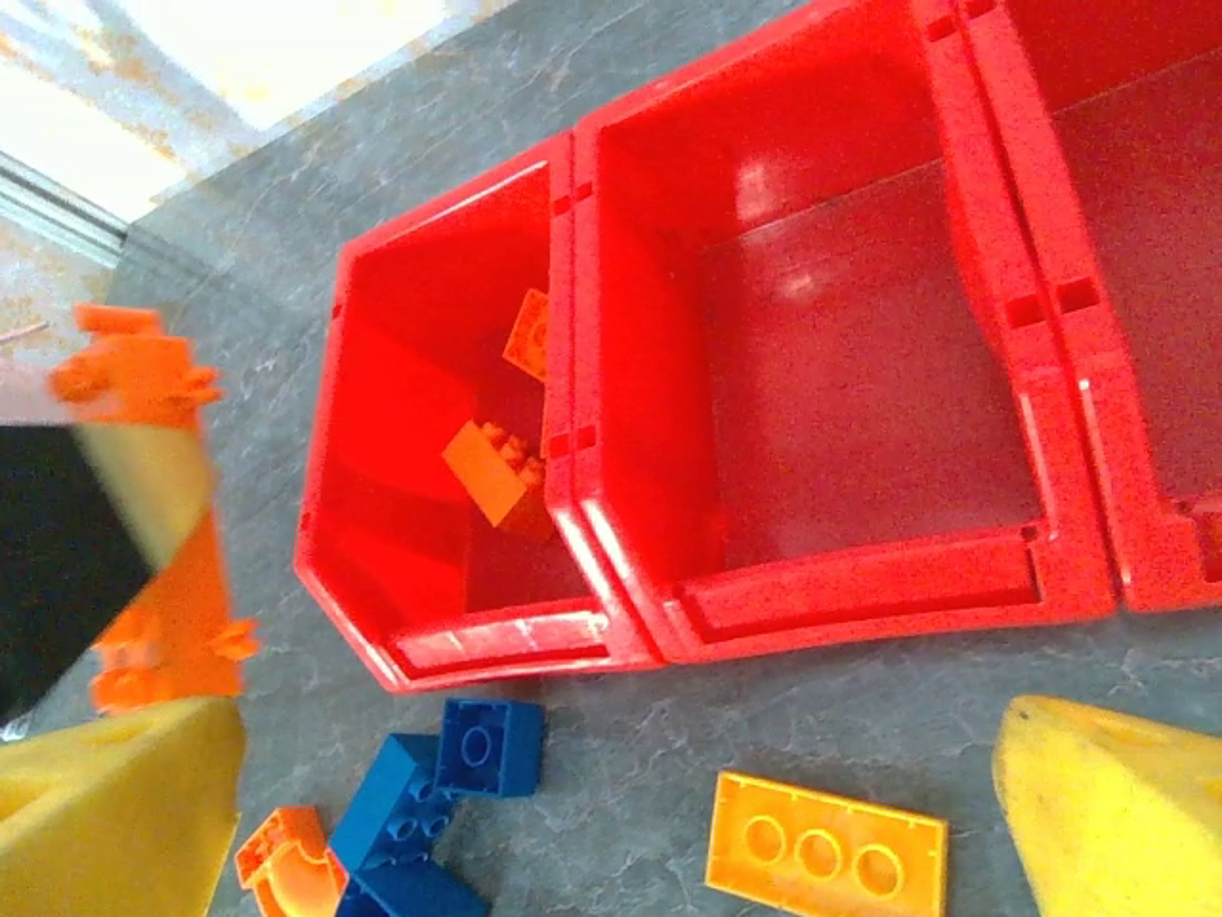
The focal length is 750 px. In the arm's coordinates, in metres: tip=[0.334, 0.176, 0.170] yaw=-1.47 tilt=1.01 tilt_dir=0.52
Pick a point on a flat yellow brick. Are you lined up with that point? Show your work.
Flat yellow brick: at (825, 835)
Going straight down, the gripper lands at: (916, 763)
Error right in the picture ≈ -0.024 m
Error up in the picture ≈ -0.018 m
Picture right, in the arm's axes = (cos(yaw), sin(yaw)) = (cos(-1.47), sin(-1.47)) = (0.101, -0.995)
Picture up, in the arm's axes = (-sin(yaw), cos(yaw)) = (0.995, 0.101)
Move = error right × picture right + error up × picture up = -0.024 × (0.101, -0.995) + (-0.018) × (0.995, 0.101) = (-0.020, 0.022) m
Target = tip + move = (0.334, 0.176) + (-0.020, 0.022) = (0.314, 0.198) m
Distance to move = √((-0.020)² + 0.022²) = 0.030 m
Lined up (within 0.02 m)? 0.030 ≥ 0.02, so no
